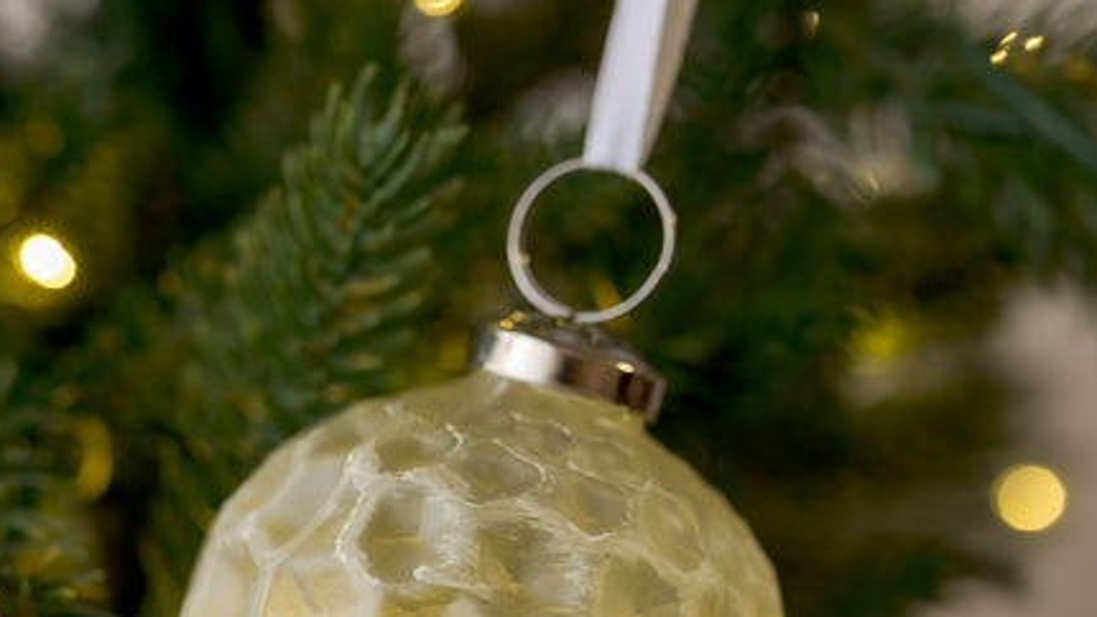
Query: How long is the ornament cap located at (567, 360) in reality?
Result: It comes to about 2.3 centimeters.
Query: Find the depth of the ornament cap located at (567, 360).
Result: Roughly 21.5 centimeters.
